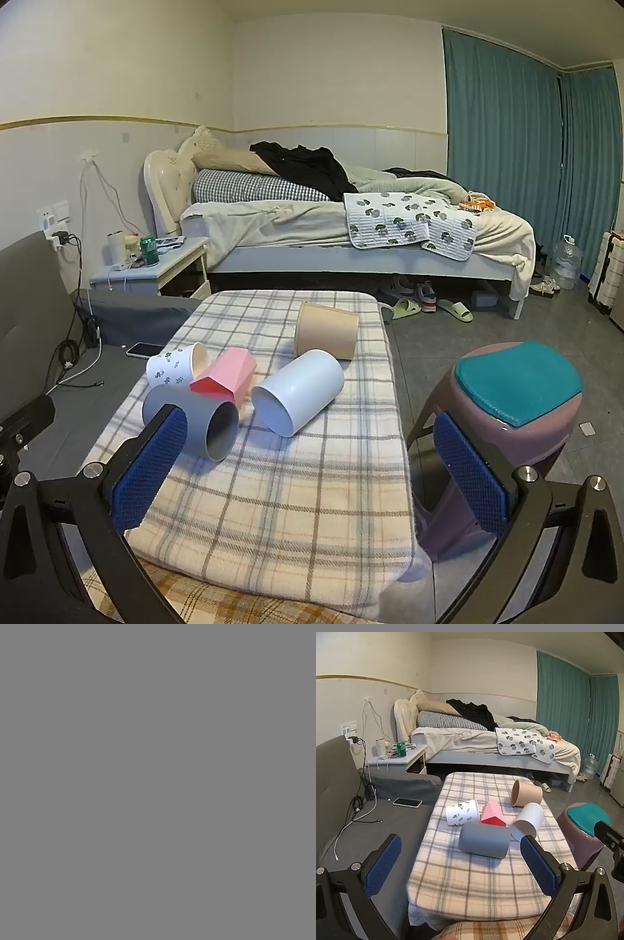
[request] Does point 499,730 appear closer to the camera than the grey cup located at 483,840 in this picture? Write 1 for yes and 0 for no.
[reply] 0
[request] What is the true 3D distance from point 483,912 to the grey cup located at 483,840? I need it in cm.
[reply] Approx. 14.4 cm.
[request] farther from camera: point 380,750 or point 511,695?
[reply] Point 511,695.
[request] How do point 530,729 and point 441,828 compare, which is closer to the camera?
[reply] Point 441,828.
